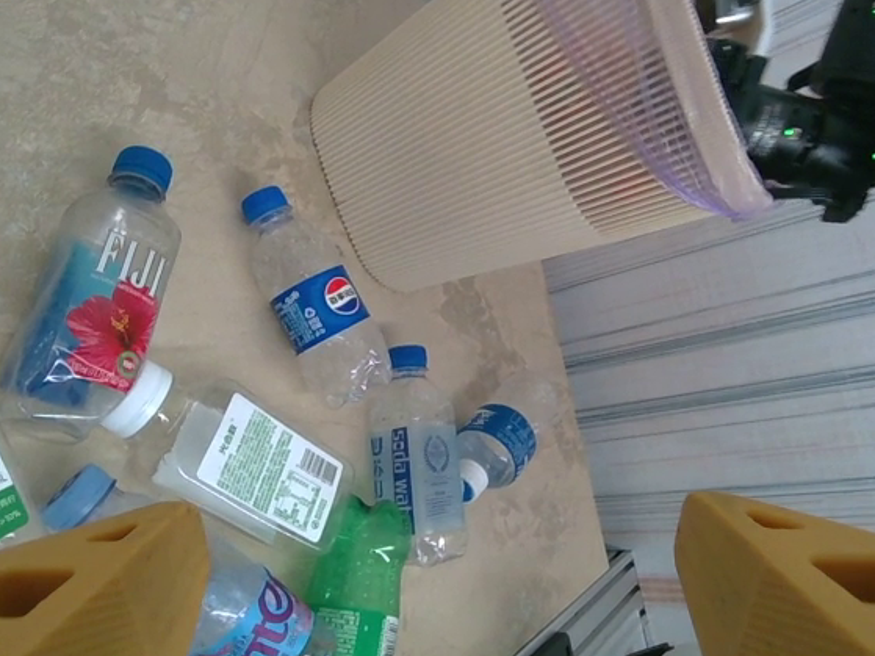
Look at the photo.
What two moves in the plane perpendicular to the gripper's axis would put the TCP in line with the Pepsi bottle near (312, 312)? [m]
Left: 0.081 m and down: 0.112 m
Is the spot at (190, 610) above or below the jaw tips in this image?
Below
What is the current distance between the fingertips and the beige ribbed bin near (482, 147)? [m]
0.353 m
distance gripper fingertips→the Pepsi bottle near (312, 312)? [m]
0.319 m
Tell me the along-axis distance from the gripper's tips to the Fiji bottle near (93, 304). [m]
0.180 m
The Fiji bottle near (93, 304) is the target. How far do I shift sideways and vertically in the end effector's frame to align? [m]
Left: 0.158 m and down: 0.053 m
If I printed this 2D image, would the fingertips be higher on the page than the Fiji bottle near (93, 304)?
No
